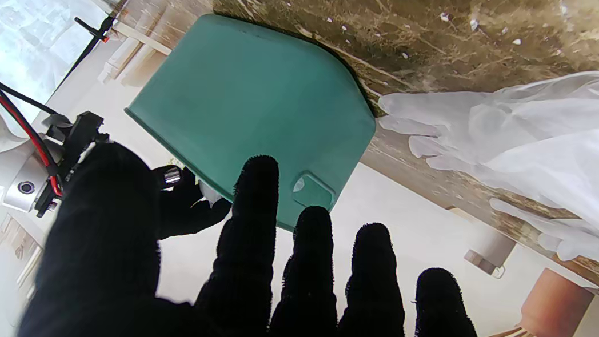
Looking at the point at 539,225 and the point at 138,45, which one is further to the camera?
the point at 138,45

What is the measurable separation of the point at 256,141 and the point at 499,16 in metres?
0.166

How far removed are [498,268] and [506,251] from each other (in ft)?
0.105

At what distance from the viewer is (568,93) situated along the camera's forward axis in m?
0.140

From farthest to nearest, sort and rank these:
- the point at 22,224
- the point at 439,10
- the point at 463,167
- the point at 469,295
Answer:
1. the point at 22,224
2. the point at 469,295
3. the point at 463,167
4. the point at 439,10

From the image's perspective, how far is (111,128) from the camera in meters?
0.889

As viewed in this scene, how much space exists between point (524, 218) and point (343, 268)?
32.4 cm

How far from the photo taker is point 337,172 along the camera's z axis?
31.5cm

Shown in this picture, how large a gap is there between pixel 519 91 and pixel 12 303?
44.45 inches

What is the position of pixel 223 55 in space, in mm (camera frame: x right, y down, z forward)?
(-73, -108, 300)

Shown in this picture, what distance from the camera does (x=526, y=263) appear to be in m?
0.518

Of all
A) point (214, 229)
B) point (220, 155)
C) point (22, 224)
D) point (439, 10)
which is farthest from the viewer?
point (22, 224)

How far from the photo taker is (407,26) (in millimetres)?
187

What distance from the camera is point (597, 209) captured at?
0.148 meters

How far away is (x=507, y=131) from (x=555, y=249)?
0.286 metres

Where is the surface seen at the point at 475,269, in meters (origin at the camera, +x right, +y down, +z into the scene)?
(0.296, 0.170, 0.532)

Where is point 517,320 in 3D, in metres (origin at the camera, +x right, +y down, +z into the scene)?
(0.340, 0.238, 0.491)

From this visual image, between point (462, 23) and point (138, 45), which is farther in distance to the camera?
point (138, 45)

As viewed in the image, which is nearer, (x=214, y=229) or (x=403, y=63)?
(x=403, y=63)

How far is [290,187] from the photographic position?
262 millimetres

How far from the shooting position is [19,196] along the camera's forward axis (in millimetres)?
282

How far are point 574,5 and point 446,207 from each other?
0.488 m

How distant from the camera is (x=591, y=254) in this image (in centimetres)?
31.5
